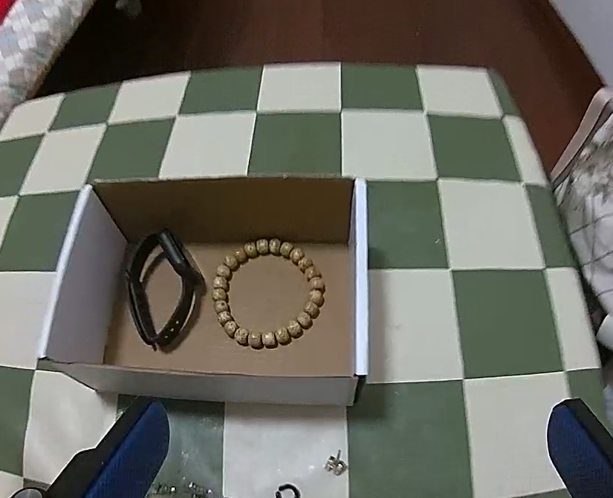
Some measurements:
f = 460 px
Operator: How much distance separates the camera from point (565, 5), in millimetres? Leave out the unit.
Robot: 1107
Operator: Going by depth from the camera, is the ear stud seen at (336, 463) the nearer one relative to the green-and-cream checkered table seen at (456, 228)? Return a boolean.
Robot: True
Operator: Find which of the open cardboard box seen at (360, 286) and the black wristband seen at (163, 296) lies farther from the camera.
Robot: black wristband
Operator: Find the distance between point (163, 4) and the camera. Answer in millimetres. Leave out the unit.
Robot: 1361
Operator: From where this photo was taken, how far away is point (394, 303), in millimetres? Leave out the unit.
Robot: 304
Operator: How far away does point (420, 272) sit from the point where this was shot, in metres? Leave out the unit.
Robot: 0.315
